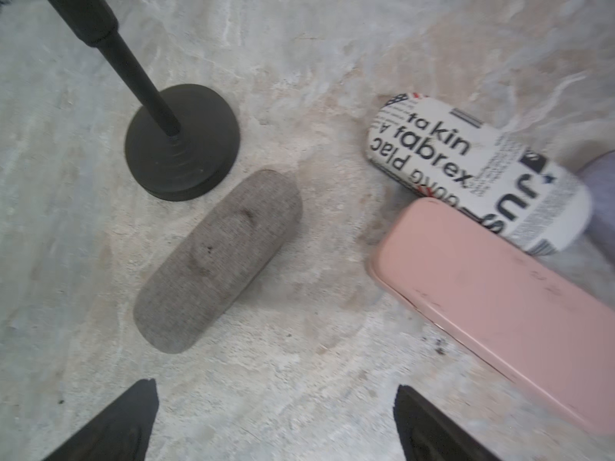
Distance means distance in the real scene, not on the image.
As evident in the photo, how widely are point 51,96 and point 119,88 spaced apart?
0.085m

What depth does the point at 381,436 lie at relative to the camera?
0.185 meters

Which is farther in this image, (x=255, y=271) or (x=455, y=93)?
(x=455, y=93)

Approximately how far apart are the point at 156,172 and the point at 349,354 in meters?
0.222

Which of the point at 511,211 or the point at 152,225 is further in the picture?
the point at 152,225

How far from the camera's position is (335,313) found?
20.6 centimetres

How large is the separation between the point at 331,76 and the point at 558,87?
0.196m

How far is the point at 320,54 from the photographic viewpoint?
27.1 cm

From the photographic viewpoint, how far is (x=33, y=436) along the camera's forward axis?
0.594 feet

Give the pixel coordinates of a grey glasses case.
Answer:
(217, 259)

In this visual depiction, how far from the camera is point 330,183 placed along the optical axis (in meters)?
0.235

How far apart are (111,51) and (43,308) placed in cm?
21.7

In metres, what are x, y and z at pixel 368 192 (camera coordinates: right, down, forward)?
(0.051, -0.030, 0.233)

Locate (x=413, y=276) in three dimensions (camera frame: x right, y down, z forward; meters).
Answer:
(0.071, 0.030, 0.185)

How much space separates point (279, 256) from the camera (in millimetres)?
218

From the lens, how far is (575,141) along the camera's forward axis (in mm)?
243

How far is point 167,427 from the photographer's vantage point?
0.184 meters

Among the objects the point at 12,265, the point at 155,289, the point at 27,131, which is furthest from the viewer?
the point at 27,131
